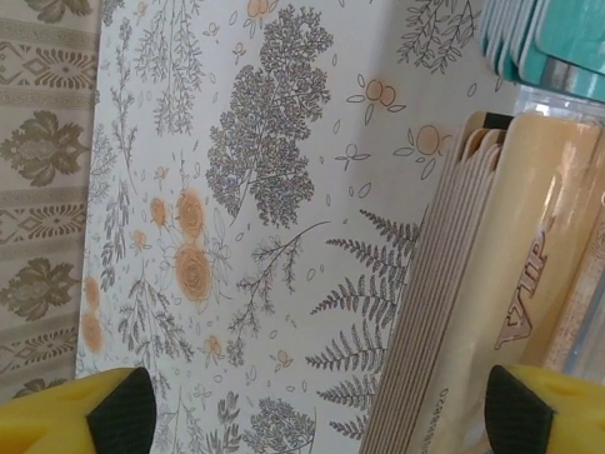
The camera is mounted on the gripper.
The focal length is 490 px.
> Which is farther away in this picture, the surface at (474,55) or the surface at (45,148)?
The surface at (45,148)
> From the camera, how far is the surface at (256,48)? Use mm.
277 millimetres
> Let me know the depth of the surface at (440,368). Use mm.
93 millimetres
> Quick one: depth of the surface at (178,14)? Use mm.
319 millimetres
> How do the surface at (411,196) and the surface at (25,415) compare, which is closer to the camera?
The surface at (25,415)
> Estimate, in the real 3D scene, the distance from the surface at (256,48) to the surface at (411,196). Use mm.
129 millimetres
